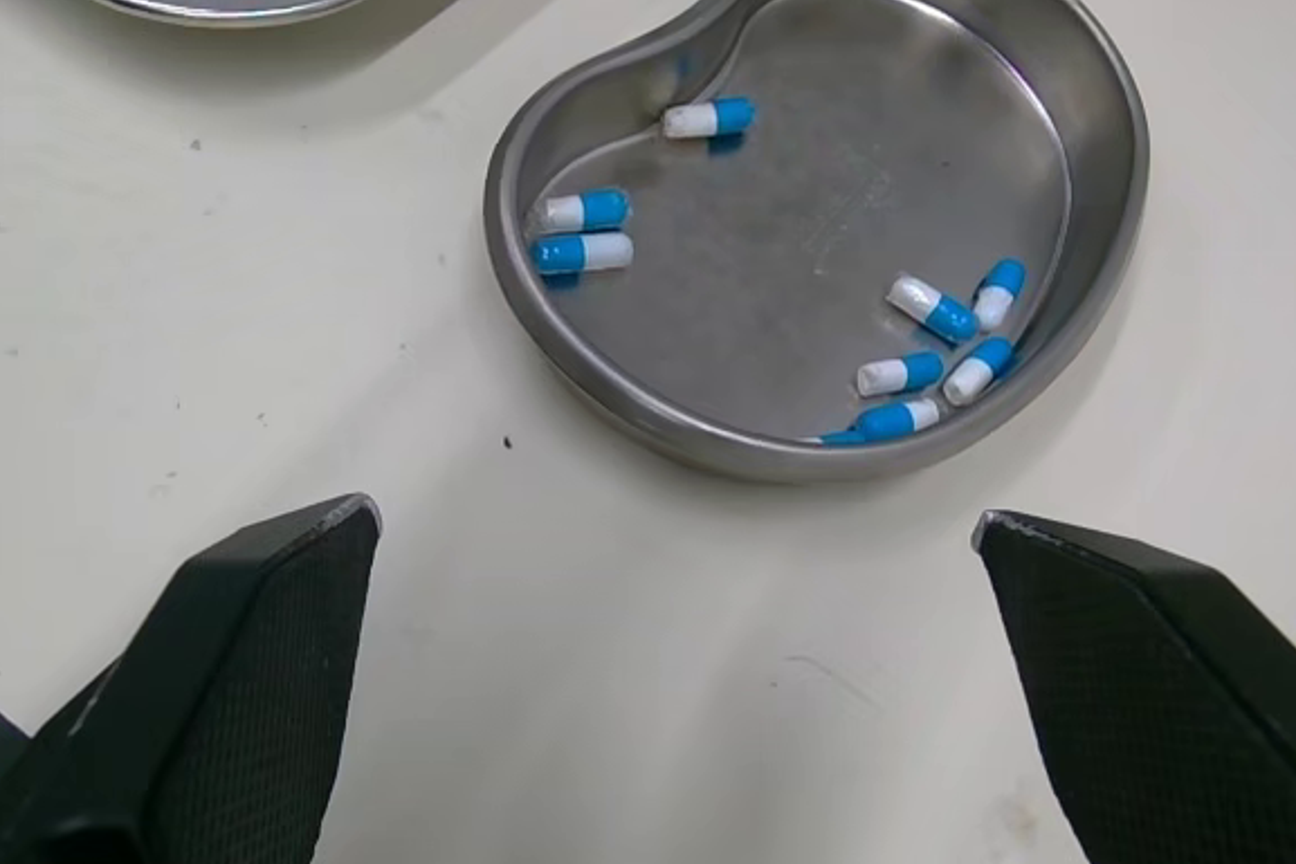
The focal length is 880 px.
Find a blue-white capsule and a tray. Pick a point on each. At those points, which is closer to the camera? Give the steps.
Blue-white capsule: pixel (913, 297), depth ≈ 19.0 cm
Tray: pixel (946, 129), depth ≈ 21.7 cm
Compare the depths: 19.0 < 21.7
Closer: blue-white capsule
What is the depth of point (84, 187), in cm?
17.4
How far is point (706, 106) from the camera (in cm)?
19.6
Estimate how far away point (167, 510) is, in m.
0.15
